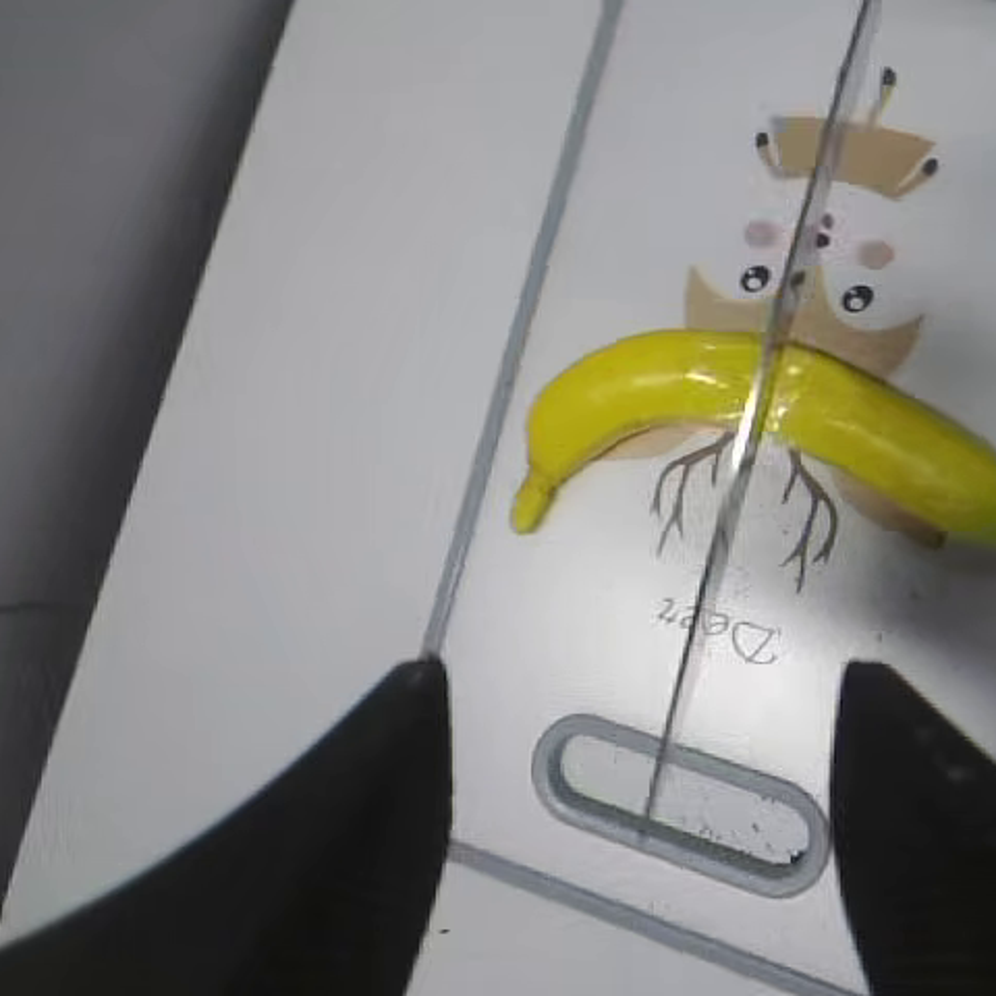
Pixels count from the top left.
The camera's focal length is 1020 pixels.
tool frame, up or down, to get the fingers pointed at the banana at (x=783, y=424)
It's down in the gripper's frame.
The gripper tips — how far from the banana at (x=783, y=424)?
232 mm, roughly.
